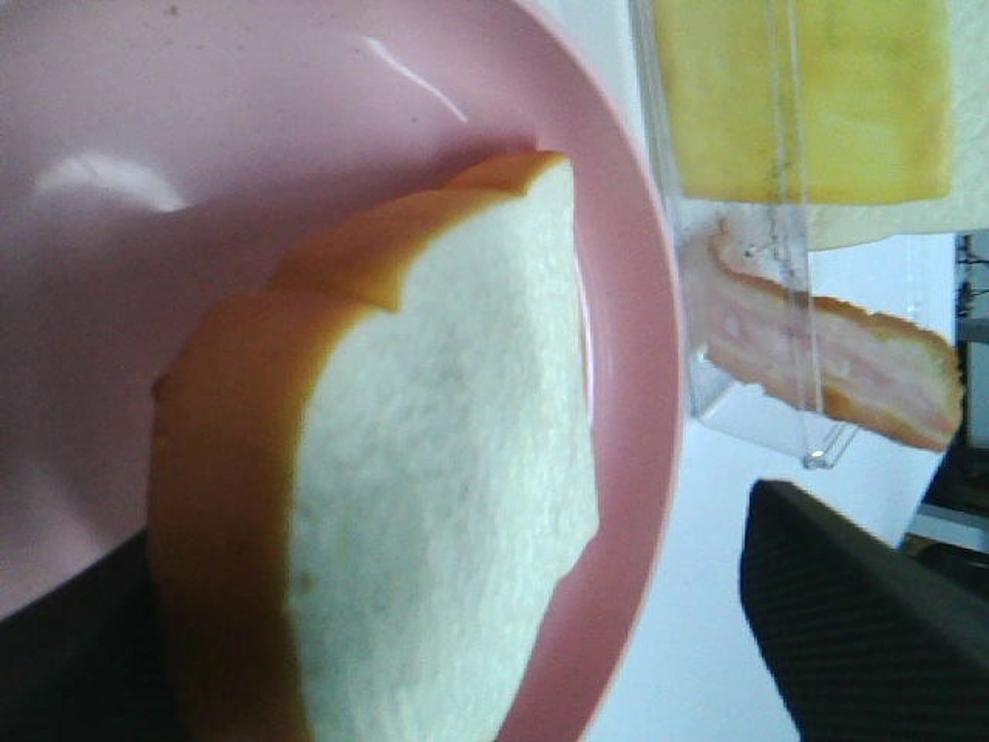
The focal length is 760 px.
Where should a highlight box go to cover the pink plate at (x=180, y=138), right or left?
left
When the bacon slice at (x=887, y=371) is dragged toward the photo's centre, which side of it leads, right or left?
left
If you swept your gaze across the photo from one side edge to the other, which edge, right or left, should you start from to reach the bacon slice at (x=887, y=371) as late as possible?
left
